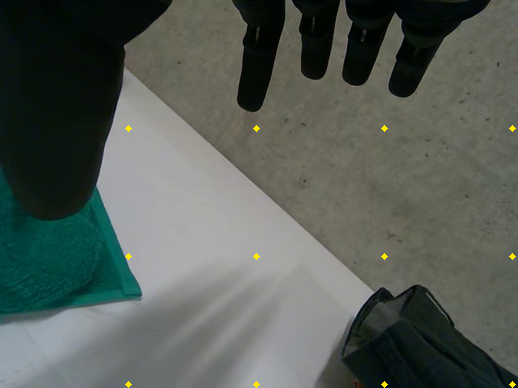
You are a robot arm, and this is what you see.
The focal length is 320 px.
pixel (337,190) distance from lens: 649 mm
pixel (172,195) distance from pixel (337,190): 356 mm
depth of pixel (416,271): 604 mm
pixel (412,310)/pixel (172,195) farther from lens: pixel (172,195)
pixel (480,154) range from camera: 551 mm
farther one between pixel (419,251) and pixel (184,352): pixel (419,251)
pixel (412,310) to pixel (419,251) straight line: 329 mm
